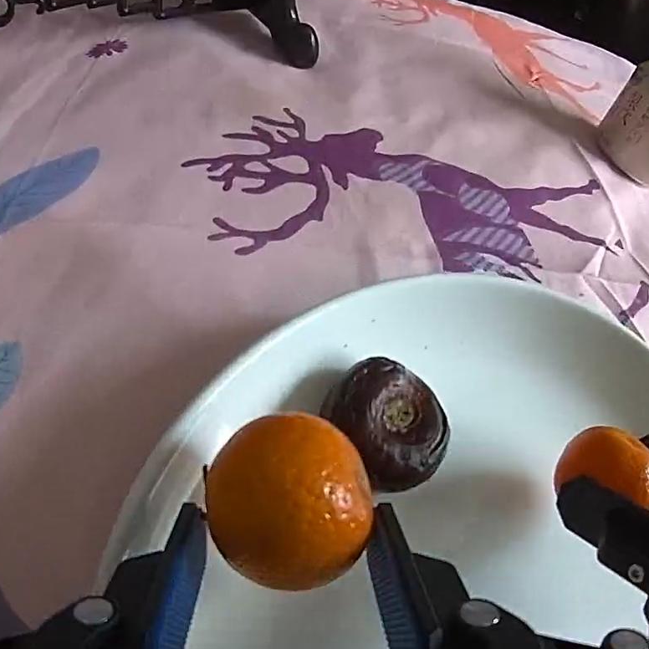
### To help someone find the dark brown fruit at (384, 406), should I tell them to look right of the small orange fruit at (286, 486) in the image?
yes

### In the picture, if the small orange fruit at (286, 486) slid a little to the right, would the sideways gap between the small orange fruit at (286, 486) and the dark brown fruit at (384, 406) widen?
no

